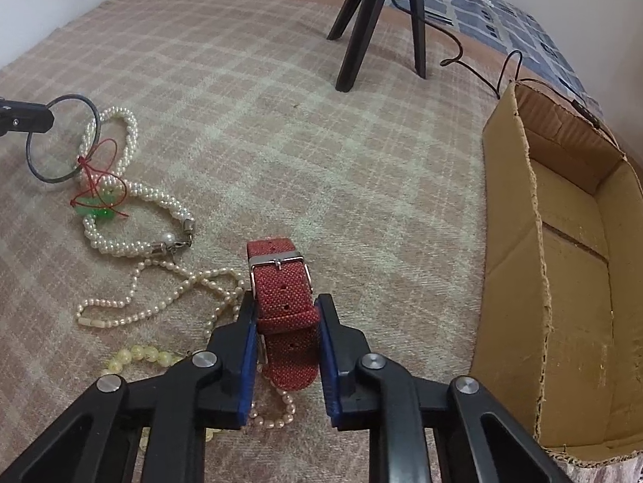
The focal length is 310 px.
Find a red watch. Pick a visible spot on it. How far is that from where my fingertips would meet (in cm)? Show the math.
Where the fingertips would meet: at (285, 304), depth ~ 12.9 cm
Red watch: at (278, 271), depth ~ 10.4 cm
Forward = object depth - fingertip depth = 10.4 - 12.9 = -2.5 cm
Right of the fingertips ~ -0.2 cm
Down from the fingertips ~ -1.9 cm
Straight-line distance = sqrt(forward**2 + right**2 + down**2) = sqrt((-2.5)**2 + (-0.2)**2 + (-1.9)**2) = 3.1 cm
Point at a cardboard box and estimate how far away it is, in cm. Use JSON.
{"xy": [547, 206], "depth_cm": 18.9}
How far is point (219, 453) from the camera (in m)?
0.11
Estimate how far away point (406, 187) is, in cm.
19.8
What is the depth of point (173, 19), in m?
0.34
